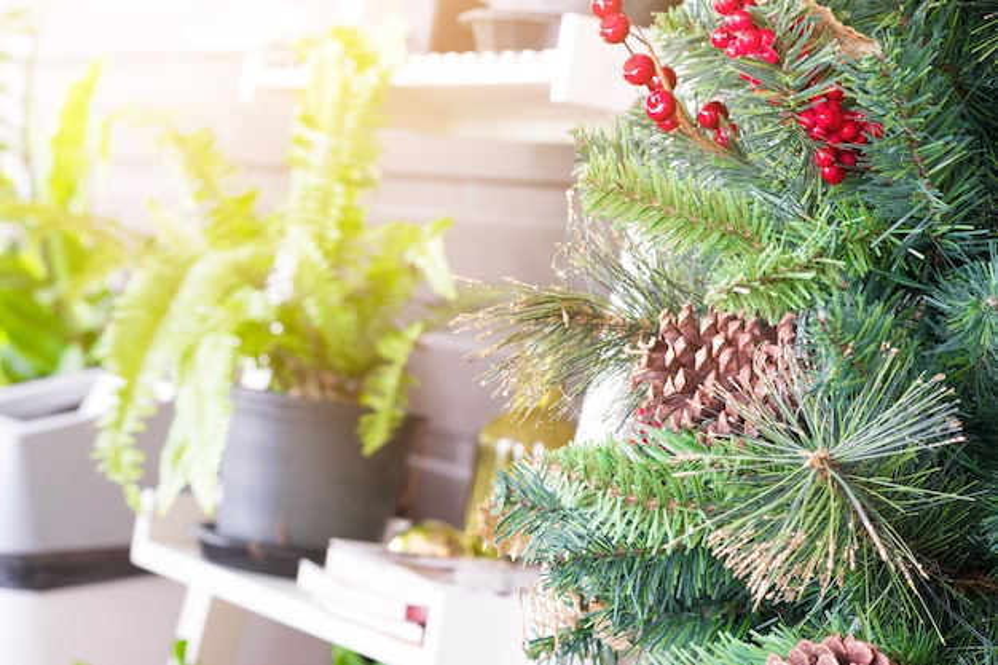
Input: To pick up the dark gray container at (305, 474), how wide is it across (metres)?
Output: 0.16 m
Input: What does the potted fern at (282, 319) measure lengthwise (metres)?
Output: 0.46 m
